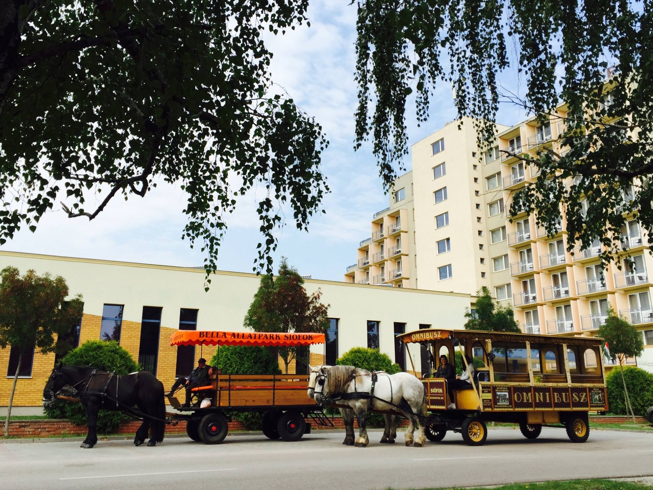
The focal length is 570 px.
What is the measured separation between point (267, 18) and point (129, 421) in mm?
14867

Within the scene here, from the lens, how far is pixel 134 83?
6258mm

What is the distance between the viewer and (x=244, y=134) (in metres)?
6.99

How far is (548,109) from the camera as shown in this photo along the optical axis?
8695mm

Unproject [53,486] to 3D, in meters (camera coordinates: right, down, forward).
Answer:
(-4.03, 3.56, 8.34)

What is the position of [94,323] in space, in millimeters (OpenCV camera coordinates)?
(-10046, 3413, 24438)

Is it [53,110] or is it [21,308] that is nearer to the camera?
[53,110]

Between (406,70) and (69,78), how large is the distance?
4.81m

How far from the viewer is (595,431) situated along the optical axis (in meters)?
21.9

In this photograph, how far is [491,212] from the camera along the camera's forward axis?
54031mm

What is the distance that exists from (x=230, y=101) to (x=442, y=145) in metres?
53.7

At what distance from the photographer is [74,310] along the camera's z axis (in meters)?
18.8

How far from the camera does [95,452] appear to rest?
13117mm

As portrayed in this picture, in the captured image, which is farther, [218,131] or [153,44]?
[218,131]

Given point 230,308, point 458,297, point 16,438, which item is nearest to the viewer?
point 16,438

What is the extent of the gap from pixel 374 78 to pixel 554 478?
7.19 m

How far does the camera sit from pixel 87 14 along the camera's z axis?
310 inches

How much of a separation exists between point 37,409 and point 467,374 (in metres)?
17.3

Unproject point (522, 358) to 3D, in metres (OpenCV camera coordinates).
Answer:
(5.58, 3.24, 16.11)

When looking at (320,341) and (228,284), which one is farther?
(228,284)

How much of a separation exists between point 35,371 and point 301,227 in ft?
64.8

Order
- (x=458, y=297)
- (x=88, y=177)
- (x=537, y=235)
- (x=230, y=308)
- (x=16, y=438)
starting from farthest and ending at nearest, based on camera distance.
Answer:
(x=537, y=235), (x=458, y=297), (x=230, y=308), (x=16, y=438), (x=88, y=177)

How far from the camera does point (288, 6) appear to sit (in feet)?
25.9
